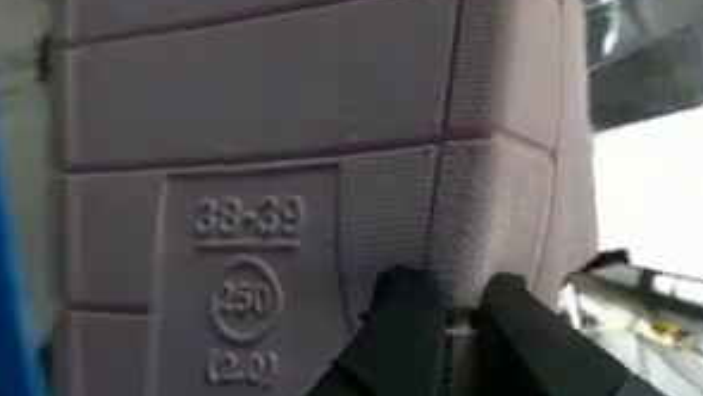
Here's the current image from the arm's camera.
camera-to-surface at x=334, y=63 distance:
12 centimeters
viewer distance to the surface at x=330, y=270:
12 centimeters
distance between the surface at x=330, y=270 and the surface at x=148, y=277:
3 centimeters
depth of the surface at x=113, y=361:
14 centimeters
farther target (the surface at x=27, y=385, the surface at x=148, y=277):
the surface at x=27, y=385
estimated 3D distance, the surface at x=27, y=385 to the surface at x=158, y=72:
27 centimeters
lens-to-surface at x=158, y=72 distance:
14 centimeters
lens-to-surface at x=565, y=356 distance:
8 centimeters
